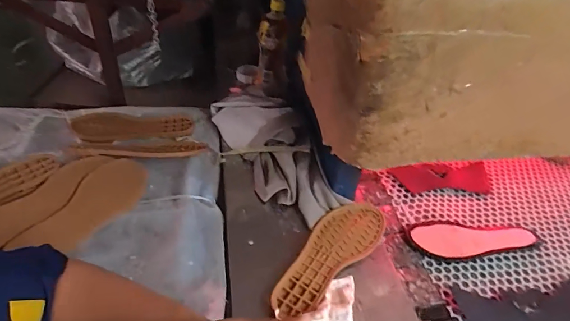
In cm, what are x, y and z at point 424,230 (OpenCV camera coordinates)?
(23.6, 11.8, 60.9)

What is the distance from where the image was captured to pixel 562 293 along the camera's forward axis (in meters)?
0.541

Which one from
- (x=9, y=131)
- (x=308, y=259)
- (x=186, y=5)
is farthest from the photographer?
(x=186, y=5)

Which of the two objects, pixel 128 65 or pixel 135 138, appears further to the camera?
pixel 128 65

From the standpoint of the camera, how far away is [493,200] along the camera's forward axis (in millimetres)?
684

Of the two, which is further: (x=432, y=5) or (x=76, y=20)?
(x=76, y=20)

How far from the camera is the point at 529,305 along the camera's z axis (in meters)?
0.522

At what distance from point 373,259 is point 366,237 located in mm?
33

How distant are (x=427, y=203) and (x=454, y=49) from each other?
312mm

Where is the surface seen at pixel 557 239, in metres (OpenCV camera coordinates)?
(0.471, 0.136, 0.621)

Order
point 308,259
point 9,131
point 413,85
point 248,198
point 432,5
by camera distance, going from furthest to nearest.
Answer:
1. point 9,131
2. point 248,198
3. point 308,259
4. point 413,85
5. point 432,5

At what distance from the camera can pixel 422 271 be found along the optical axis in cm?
55.4

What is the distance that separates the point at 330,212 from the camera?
57.6 cm

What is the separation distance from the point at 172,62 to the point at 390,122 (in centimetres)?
79.5

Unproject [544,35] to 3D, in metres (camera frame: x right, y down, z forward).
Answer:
(0.331, -0.159, 0.458)

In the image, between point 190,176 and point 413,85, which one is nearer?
point 413,85

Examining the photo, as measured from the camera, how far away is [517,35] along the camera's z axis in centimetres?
44.7

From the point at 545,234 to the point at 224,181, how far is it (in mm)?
571

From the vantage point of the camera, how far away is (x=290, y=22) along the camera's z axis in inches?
28.77

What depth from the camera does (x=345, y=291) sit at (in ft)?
1.577

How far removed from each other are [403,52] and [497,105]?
0.183 m

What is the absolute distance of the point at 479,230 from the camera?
61.7cm

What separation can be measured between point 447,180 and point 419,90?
0.345 metres
